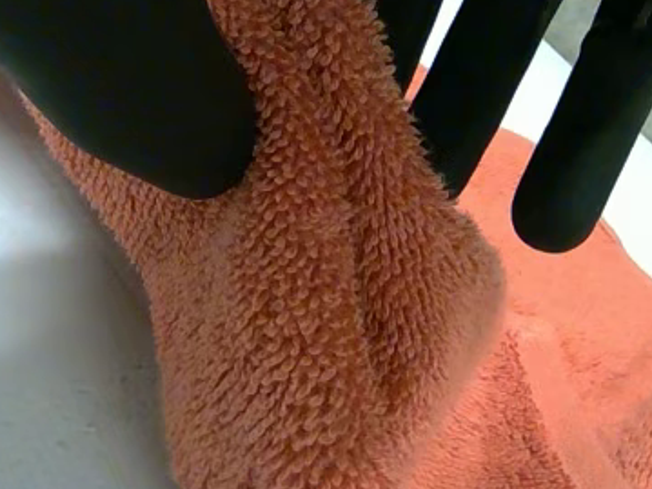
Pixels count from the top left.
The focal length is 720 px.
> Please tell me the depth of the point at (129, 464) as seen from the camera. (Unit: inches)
5 inches
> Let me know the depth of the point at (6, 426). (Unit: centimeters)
12 centimeters
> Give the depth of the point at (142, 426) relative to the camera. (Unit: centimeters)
14 centimeters
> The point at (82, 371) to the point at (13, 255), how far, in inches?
1 inch
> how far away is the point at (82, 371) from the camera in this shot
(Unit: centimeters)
14 centimeters
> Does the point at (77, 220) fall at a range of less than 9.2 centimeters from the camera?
No
